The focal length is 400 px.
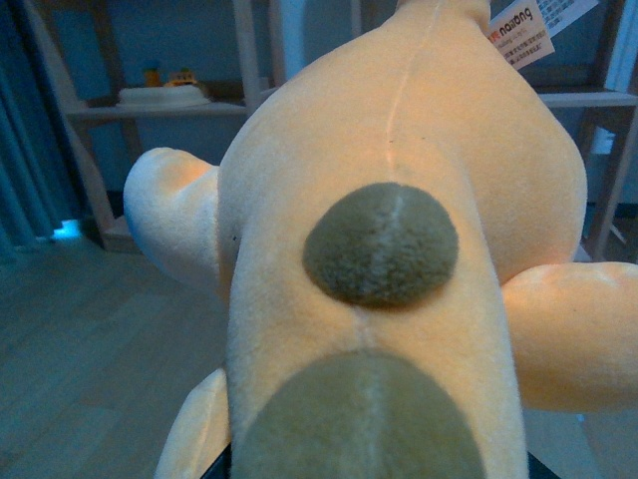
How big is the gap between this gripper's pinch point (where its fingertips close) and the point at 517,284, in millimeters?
45

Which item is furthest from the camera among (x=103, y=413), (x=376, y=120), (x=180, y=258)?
(x=103, y=413)

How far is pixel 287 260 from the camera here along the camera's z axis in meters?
0.070

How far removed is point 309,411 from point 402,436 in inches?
0.56

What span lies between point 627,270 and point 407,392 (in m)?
0.074

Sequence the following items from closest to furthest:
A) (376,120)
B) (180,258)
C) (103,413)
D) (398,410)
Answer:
(398,410) → (376,120) → (180,258) → (103,413)

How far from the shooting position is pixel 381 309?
0.067 metres

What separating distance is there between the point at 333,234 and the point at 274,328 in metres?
0.020

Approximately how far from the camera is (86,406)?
0.832m

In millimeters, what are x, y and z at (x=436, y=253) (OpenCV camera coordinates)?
(19, 2, 65)

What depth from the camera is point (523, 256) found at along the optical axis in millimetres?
104

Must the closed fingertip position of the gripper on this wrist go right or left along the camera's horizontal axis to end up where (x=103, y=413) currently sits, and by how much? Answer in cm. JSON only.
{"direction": "left", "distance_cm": 45.4}

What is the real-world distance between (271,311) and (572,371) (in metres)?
0.072

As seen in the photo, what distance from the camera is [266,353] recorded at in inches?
2.76

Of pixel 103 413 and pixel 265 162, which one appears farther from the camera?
pixel 103 413

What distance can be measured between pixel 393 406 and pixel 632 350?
0.210 feet

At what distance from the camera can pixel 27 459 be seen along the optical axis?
29.01 inches

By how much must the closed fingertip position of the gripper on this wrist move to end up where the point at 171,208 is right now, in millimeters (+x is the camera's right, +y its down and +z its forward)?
(-54, -34, 25)

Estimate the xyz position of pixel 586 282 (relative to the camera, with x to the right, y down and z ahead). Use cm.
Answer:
(6.5, 0.9, 9.5)

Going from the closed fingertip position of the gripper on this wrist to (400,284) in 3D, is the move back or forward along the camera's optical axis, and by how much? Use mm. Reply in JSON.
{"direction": "back", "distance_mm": 35}

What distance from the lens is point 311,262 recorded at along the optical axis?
0.224 ft

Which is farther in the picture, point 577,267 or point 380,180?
point 577,267

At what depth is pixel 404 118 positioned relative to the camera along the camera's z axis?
0.292ft

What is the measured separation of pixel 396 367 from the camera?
6.4 centimetres

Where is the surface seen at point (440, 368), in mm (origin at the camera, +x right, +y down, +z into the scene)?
(20, 21, 65)

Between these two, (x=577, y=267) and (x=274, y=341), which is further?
(x=577, y=267)
